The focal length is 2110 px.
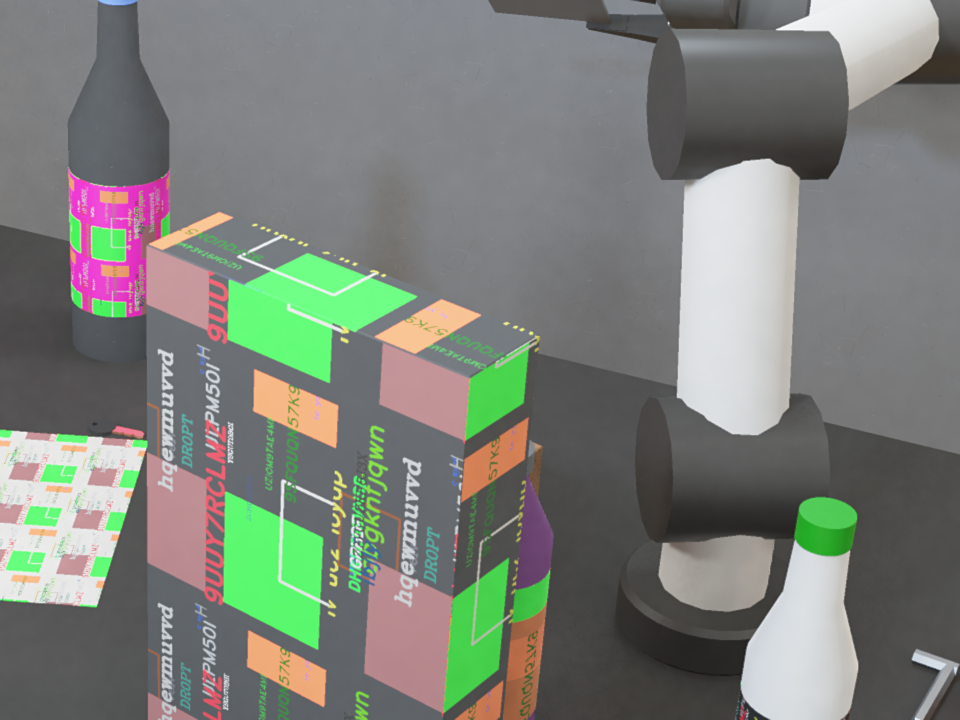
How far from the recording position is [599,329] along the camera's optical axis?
2.089m

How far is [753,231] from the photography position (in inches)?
50.32

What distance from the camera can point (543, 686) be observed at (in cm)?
132.7

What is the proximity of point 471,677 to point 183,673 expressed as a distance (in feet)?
0.641

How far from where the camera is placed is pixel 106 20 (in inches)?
60.79

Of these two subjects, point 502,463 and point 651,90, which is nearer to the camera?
point 502,463

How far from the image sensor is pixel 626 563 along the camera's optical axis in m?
1.394

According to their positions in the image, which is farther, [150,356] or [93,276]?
[93,276]

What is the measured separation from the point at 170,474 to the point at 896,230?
0.974m

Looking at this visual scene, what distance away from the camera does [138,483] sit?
4.922 ft

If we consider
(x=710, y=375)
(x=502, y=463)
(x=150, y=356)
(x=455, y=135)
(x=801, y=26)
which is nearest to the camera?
(x=502, y=463)

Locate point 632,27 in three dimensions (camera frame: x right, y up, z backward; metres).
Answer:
(0.130, 0.282, -1.795)

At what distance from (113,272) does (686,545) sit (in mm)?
527

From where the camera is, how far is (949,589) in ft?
4.776

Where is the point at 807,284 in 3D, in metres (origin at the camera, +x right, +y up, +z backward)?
(0.308, 0.071, -1.988)

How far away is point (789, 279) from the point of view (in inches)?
51.18

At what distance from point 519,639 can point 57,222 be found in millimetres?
1180
